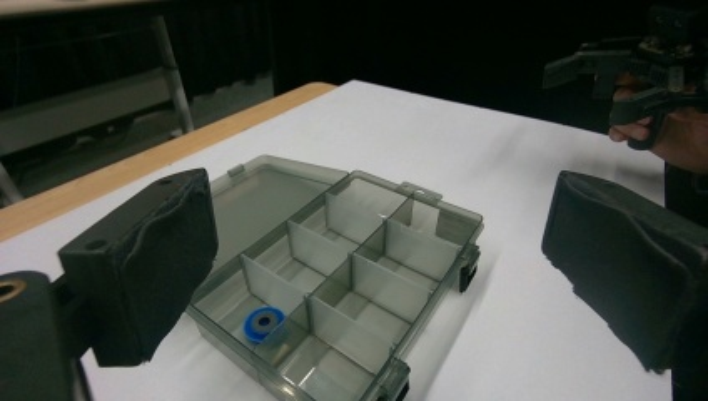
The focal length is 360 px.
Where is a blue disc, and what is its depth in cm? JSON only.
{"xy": [264, 319], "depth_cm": 25.8}
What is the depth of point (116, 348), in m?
0.063
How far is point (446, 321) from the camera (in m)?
0.265
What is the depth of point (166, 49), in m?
1.641
